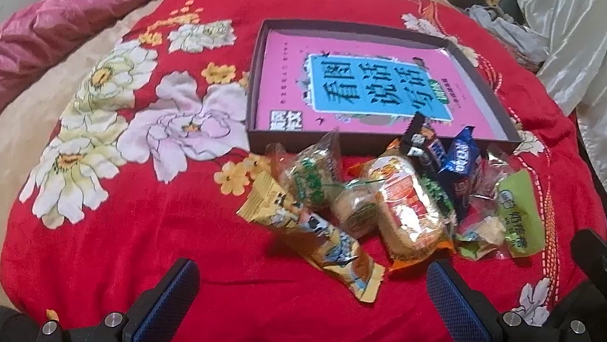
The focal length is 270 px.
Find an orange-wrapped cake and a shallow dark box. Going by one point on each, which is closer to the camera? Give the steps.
Orange-wrapped cake: pixel (408, 215), depth: about 18.5 cm
Shallow dark box: pixel (254, 88), depth: about 25.8 cm
Compare the depths: 18.5 < 25.8
Answer: orange-wrapped cake
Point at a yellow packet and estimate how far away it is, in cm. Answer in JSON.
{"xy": [316, 238], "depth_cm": 17.2}
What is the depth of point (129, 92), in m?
0.253
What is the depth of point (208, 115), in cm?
26.4
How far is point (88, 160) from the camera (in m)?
0.203
